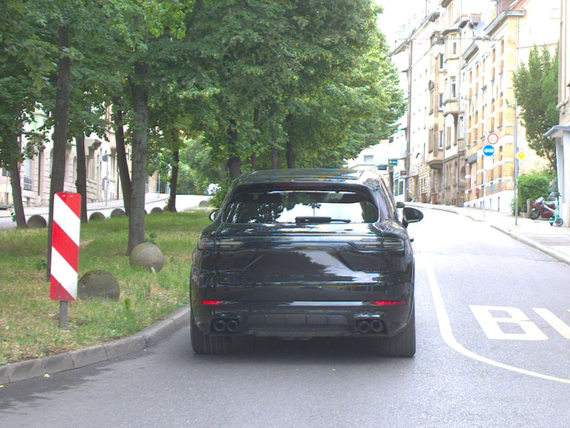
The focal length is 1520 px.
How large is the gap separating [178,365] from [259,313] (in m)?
1.25

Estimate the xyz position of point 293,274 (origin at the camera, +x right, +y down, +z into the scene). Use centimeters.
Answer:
(7, 48, 1221)

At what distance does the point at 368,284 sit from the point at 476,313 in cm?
612

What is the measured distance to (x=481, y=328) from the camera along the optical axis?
640 inches

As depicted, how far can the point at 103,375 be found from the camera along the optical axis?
12406 mm

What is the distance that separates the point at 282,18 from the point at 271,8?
0.77 m

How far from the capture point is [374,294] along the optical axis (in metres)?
12.1

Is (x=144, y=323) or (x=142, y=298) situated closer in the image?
(x=144, y=323)

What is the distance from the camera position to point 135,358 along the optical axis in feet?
44.5

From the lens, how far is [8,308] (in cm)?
1498

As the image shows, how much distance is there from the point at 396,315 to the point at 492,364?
4.44 feet

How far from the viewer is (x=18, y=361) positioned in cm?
1202

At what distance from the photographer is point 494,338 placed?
15310 millimetres

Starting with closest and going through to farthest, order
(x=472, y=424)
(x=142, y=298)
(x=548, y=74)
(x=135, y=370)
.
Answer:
1. (x=472, y=424)
2. (x=135, y=370)
3. (x=142, y=298)
4. (x=548, y=74)

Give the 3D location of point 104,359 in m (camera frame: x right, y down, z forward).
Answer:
(-1.54, 1.23, 12.96)

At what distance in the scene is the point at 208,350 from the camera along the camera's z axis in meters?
12.8

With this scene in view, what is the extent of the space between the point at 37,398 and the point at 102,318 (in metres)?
3.80

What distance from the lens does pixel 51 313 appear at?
14.6 metres

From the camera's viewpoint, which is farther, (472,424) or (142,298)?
(142,298)

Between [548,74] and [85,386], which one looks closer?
[85,386]

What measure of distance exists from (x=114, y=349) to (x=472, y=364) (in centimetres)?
314

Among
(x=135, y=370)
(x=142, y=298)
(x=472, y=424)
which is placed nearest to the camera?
(x=472, y=424)

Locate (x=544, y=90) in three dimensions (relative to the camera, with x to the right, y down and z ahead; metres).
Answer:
(13.48, -6.39, 78.86)
